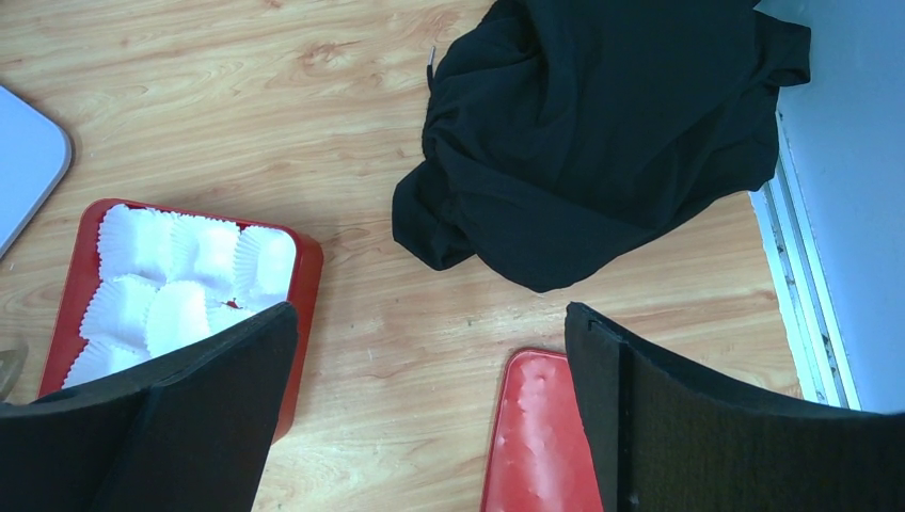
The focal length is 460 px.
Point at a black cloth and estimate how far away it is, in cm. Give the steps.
Position in the image: (601, 123)
Edges: (423, 145), (777, 145)
Span in pixels = 777 - 423 = 354 px
True span: about 31.7 cm
Distance = focal length * true span / span in pixels = 460 * 31.7 / 354 = 41.2 cm
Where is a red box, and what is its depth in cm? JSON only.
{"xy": [83, 280], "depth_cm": 37.9}
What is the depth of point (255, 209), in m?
0.422
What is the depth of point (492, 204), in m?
0.335
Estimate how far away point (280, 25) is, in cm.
43.8
